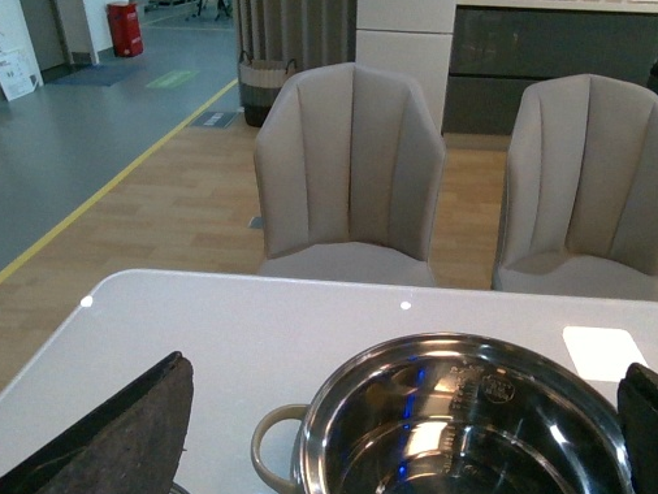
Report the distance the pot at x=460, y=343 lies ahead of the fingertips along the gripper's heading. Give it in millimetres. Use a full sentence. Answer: The axial distance from the jaws to the pot at x=460, y=343 is 269 millimetres.
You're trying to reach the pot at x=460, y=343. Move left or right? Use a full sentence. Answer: The side of the gripper that the pot at x=460, y=343 is on is the right.
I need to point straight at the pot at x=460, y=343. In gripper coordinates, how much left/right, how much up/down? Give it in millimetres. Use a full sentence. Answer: The alignment correction needed for the pot at x=460, y=343 in the tool frame is 81 millimetres to the right and 207 millimetres down.
